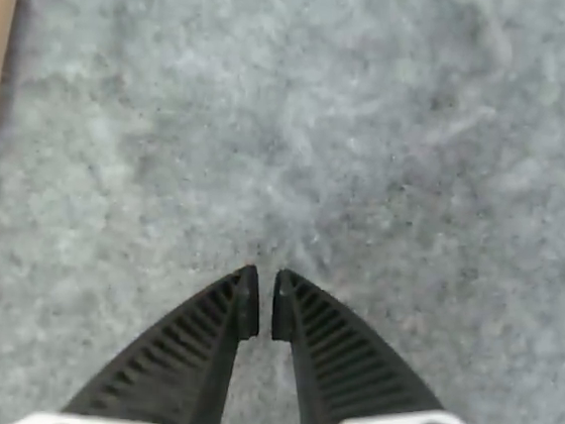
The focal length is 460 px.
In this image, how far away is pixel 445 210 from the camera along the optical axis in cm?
14.5

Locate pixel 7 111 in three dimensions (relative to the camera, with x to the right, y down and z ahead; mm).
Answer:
(-77, -28, 127)

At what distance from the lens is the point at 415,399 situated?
0.08 metres

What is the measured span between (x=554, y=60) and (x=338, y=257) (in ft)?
0.32

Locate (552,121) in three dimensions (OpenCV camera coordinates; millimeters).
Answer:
(88, -29, 150)

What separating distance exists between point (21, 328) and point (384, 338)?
10.6 centimetres

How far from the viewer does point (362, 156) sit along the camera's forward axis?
0.463 ft

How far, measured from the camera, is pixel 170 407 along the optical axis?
80mm

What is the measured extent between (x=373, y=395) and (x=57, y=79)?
11.6cm

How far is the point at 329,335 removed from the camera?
0.10 m

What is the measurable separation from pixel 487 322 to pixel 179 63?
4.91 inches

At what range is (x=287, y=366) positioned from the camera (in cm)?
13.8

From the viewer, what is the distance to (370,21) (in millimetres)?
142

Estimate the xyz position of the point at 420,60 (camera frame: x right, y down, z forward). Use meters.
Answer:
(0.043, -0.048, 0.144)

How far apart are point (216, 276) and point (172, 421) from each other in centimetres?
6.0

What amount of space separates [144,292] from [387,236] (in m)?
0.07

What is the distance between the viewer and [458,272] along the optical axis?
14.6 cm

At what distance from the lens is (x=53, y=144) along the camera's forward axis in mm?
129
